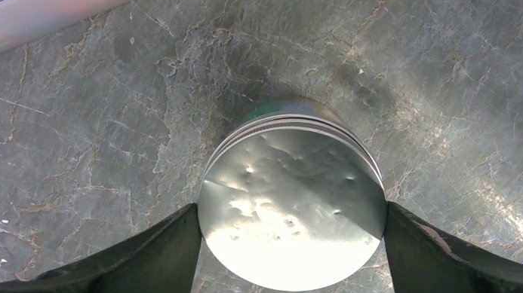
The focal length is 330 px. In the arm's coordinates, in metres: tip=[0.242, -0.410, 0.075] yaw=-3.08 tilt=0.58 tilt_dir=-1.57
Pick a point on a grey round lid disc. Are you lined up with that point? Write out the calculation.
Grey round lid disc: pixel (292, 204)
Where the gripper would land: (292, 210)
Error right in the picture ~ -0.001 m
Error up in the picture ~ 0.007 m
Picture right, in the arm's axes = (cos(yaw), sin(yaw)) = (cos(-3.08), sin(-3.08)) = (-0.998, -0.062)
Picture up, in the arm's axes = (-sin(yaw), cos(yaw)) = (0.062, -0.998)
Move = error right * picture right + error up * picture up = -0.001 * (-0.998, -0.062) + 0.007 * (0.062, -0.998) = (0.001, -0.007) m
Target = tip + move = (0.242, -0.410) + (0.001, -0.007) = (0.243, -0.417) m
Length of the move = sqrt(0.001**2 + (-0.007)**2) = 0.007 m
Lined up (within 0.02 m)? 0.007 < 0.02, so yes
